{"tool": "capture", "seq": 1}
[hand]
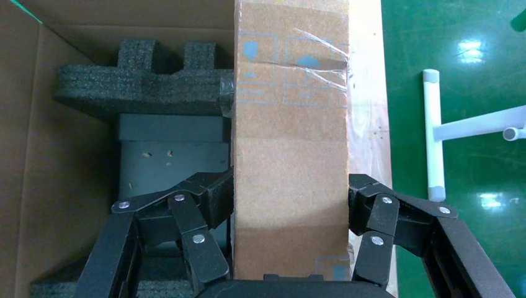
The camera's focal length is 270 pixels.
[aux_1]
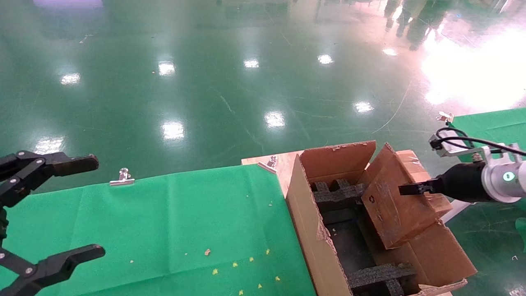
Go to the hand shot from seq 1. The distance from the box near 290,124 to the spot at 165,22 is 235mm.
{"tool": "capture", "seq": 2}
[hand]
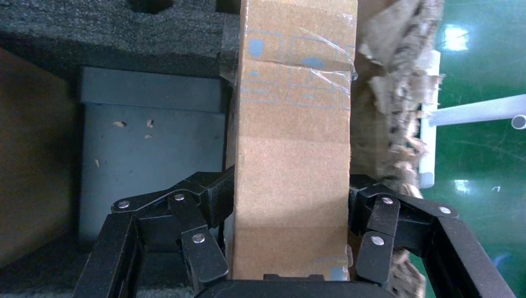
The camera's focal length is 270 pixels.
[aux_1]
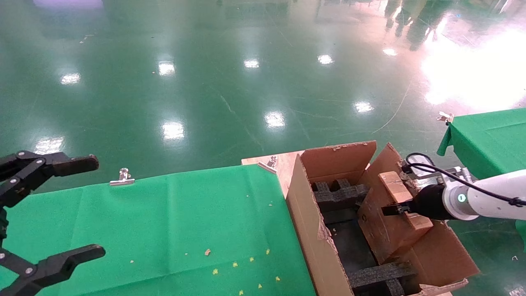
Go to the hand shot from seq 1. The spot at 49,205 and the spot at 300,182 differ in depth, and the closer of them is the spot at 300,182.
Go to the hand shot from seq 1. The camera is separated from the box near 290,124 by 119mm.
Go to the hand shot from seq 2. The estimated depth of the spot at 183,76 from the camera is 314mm.
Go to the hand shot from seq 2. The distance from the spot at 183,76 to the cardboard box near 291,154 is 239mm.
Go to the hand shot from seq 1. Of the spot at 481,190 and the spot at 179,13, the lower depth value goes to the spot at 179,13.
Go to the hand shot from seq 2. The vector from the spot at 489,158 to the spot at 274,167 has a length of 505mm.
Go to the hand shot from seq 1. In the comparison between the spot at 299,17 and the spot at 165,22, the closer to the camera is the spot at 299,17.
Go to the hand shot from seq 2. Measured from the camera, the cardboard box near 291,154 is 119mm away.
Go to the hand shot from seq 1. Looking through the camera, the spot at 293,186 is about 119mm away.
